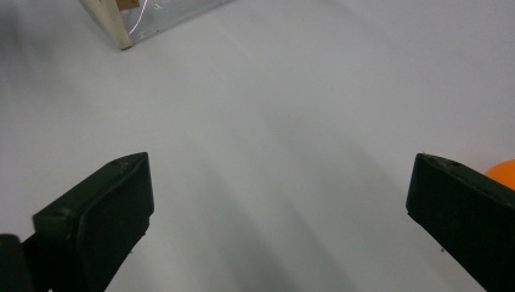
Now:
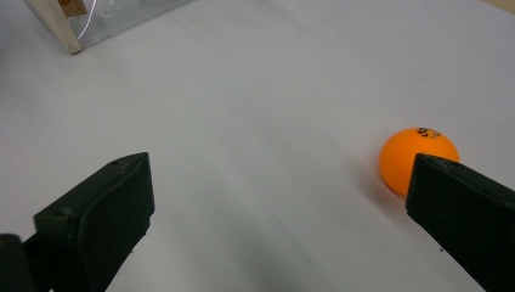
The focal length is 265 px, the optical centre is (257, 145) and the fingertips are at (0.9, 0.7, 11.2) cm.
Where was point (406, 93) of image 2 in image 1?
[492, 108]
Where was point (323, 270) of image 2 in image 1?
out of view
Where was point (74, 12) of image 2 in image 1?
[127, 5]
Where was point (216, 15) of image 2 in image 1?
[272, 11]
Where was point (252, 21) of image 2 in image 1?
[311, 19]
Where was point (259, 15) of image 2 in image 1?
[319, 13]
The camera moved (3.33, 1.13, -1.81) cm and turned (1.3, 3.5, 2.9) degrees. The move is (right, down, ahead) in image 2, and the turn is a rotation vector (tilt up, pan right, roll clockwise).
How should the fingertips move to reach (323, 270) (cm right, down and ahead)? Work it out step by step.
Match in image 1: out of view, so can't triangulate
Depth by eye ≈ 14.2 cm
Right of the camera = (x − centre x) × depth / focal length = (323 − 257) × 14.2 / 265 = 3.5 cm
Down from the camera = (y − centre y) × depth / focal length = (270 − 145) × 14.2 / 265 = 6.7 cm
Offset = (right, down, depth) − fingertips = (3.5, 6.7, 14.2) − (0.9, 0.7, 11.2) = (2.6, 6.0, 3.0) cm
If I closed now, would that point be between the fingertips? no
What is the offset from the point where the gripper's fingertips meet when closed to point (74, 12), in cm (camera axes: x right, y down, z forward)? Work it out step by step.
Match in image 1: (127, 5)
Lens distortion: small
Corrected for the turn = (127, 5) rotated by (-1.3, -3.5, -2.9) degrees = (101, 15)
Shift in x = 101 − 74 = 27 px
Pixels from centre = 101 − 257 = -156 px
Depth = (focal length × move right − pixels from centre × move ahead) / shift = (265 × 3.33 − (-156) × (-1.81)) / 27 = (882.45 − 282.36) / 27 = 600.09 / 27 = 22.2 cm
Right of the camera ≈ -15.5 cm
Down from the camera ≈ -11.2 cm
Offset = (right, down, depth) − fingertips = (-15.5, -11.2, 22.2) − (0.9, 0.7, 11.2) = (-16.4, -11.9, 11.0) cm
If I closed now, would that point be between the fingertips? no
